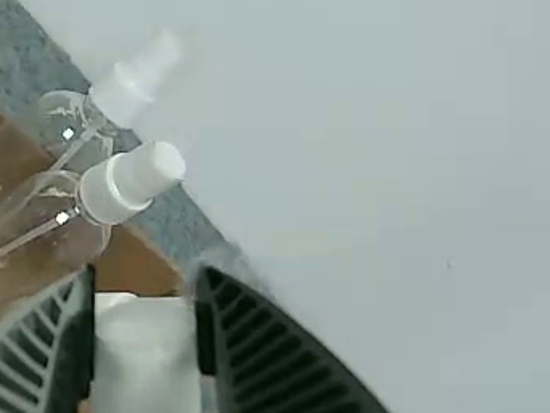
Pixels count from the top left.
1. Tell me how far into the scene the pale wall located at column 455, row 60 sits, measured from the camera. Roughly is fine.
~45 cm
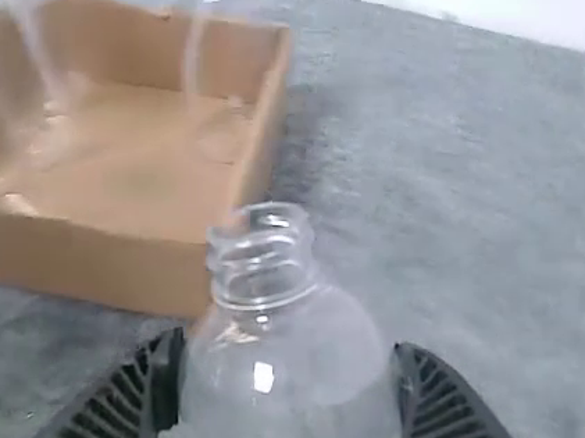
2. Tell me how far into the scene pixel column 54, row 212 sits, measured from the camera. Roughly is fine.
~29 cm
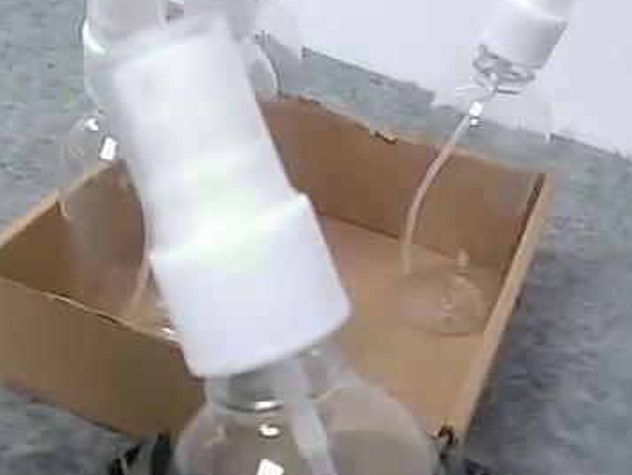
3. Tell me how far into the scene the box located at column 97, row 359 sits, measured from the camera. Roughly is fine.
~24 cm
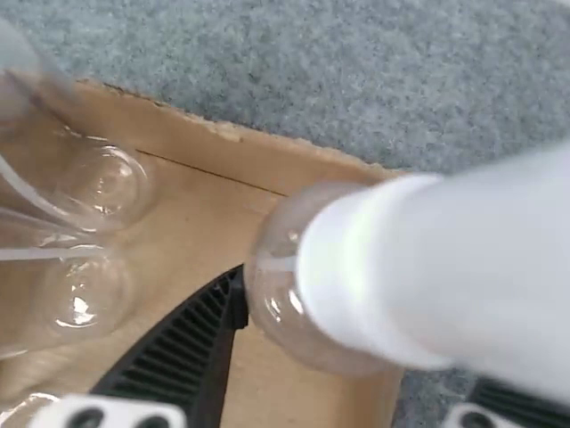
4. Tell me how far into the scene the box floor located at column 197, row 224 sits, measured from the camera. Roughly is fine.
~17 cm
